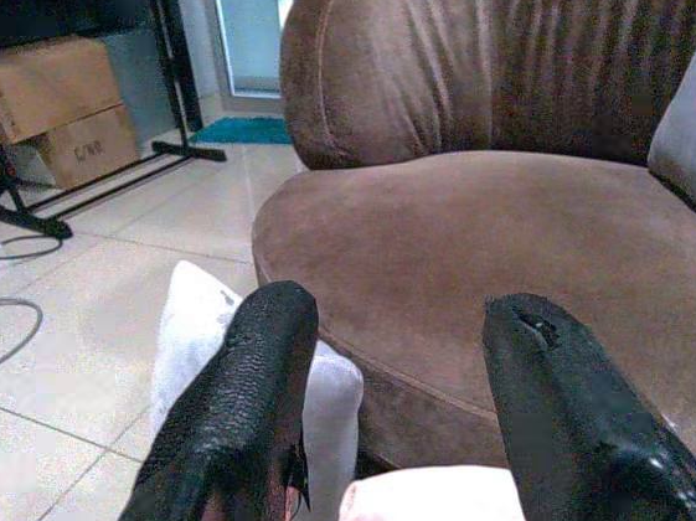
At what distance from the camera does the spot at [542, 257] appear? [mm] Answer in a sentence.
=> That's 451 mm.
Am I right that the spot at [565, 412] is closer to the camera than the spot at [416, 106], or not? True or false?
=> true
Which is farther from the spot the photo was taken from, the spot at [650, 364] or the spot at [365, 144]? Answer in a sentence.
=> I'd go with the spot at [365, 144].
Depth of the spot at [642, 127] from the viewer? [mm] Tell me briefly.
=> About 692 mm from the camera.
